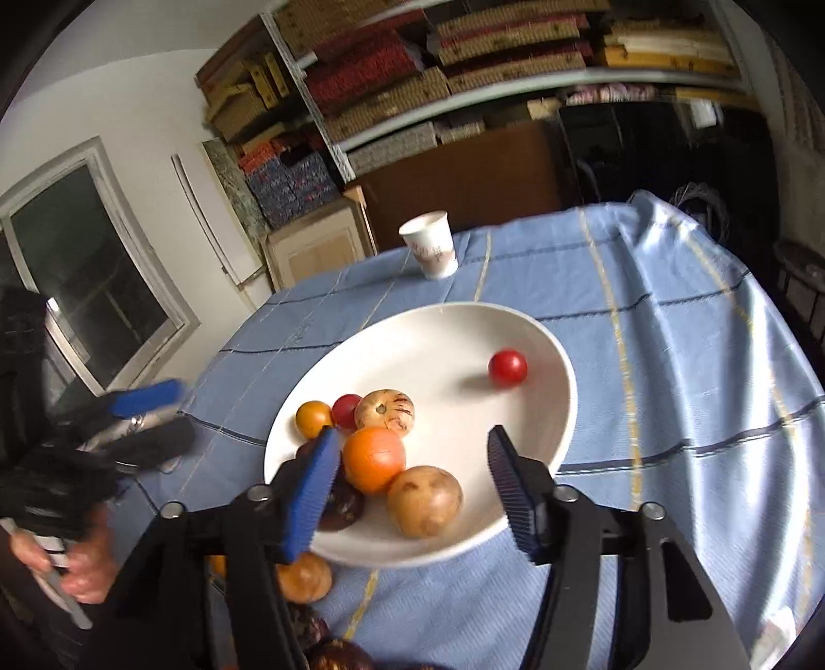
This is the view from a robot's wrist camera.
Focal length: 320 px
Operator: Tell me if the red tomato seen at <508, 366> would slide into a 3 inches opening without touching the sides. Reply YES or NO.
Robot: YES
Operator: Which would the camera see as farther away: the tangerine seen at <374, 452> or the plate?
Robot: plate
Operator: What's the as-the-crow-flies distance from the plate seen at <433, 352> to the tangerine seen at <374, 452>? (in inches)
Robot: 5.7
